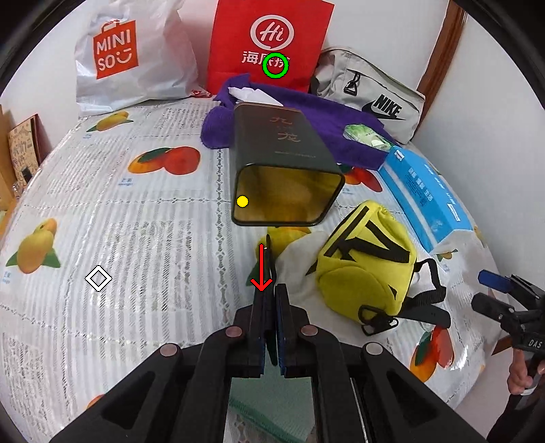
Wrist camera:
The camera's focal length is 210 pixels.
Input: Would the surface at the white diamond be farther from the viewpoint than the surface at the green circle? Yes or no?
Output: no
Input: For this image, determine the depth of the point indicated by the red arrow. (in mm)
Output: around 112 mm
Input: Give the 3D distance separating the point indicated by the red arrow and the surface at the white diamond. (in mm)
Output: around 121 mm
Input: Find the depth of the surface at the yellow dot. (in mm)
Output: around 150 mm
